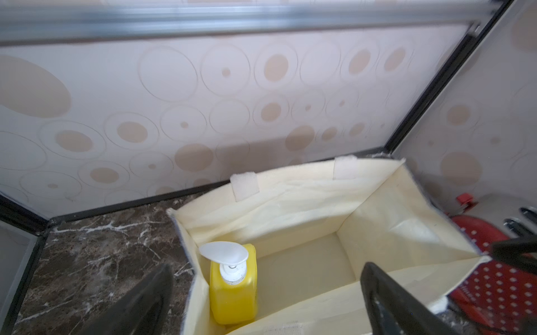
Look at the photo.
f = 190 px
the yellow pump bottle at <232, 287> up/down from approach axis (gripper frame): 15.8 cm down.
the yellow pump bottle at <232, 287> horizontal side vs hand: Left.
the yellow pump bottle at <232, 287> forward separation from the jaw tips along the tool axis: 9.3 cm.
